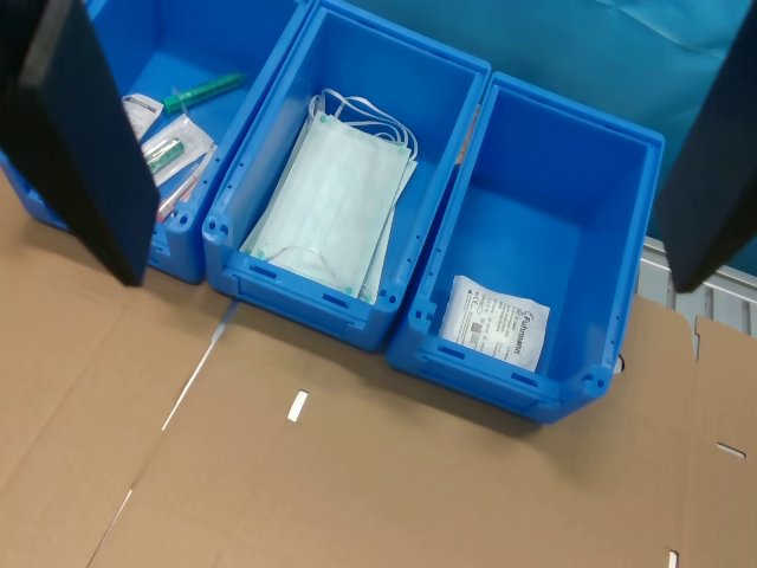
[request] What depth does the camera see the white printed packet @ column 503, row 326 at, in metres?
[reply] Around 0.606 m.
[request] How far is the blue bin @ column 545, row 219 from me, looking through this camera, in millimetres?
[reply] That's 695 mm.
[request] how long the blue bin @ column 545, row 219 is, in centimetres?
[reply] My estimate is 24.9 cm.
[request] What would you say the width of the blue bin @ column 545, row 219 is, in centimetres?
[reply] I'd estimate 14.8 cm.
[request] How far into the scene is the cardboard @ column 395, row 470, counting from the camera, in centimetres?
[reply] Estimated at 55.9 cm.
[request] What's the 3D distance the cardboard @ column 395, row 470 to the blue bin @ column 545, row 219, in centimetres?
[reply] My estimate is 28.5 cm.
